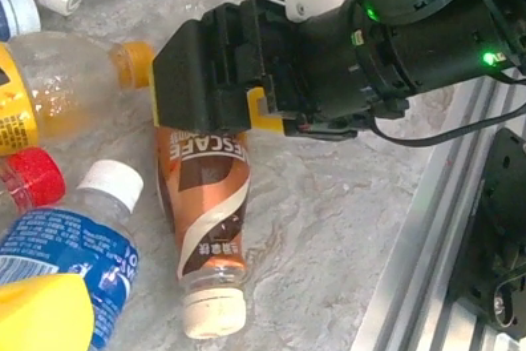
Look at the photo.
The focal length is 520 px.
- If a loop walks image rows from top to bottom, which of the blue-labelled bottle seen at (76, 237) or the white cap seen at (215, 313) does it hit last?
- The white cap
- Assuming the lens faces north, is the white cap seen at (215, 313) west or east of the blue-labelled bottle seen at (76, 237)?
- East
- To put the blue-labelled bottle seen at (76, 237) dead centre, is aiming the camera a bit more to the right the correct fix?
- No
